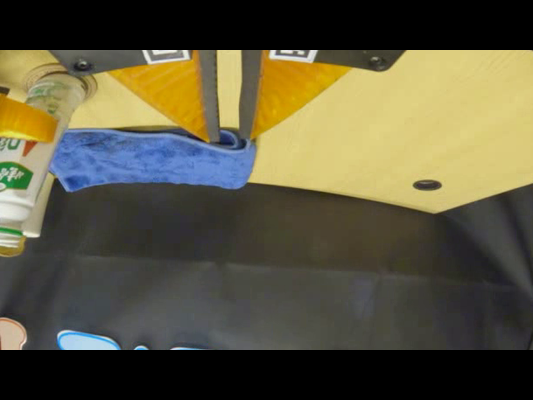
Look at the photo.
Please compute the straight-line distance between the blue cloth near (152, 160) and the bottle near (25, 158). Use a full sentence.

The blue cloth near (152, 160) and the bottle near (25, 158) sit about 11.3 inches from each other.

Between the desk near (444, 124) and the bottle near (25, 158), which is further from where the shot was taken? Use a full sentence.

For the bottle near (25, 158) versus the desk near (444, 124), the deeper object is the desk.

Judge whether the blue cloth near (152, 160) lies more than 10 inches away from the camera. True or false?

True

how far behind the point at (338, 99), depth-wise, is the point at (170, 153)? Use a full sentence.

The range offset of the point at (170, 153) beyond the point at (338, 99) is 4.2 inches.

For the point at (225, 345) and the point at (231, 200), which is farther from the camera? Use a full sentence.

Of the point at (225, 345) and the point at (231, 200), the more distant from the viewpoint is the point at (231, 200).

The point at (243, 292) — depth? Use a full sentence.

The z-distance from the camera to the point at (243, 292) is 24.2 inches.

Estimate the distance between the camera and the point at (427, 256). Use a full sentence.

The point at (427, 256) lies at roughly 27.6 inches from the camera.

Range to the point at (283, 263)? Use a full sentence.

In camera coordinates, the point at (283, 263) has a depth of 25.5 inches.

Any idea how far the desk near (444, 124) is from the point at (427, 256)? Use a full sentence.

The real-world distance between the desk near (444, 124) and the point at (427, 256) is approximately 20.2 inches.

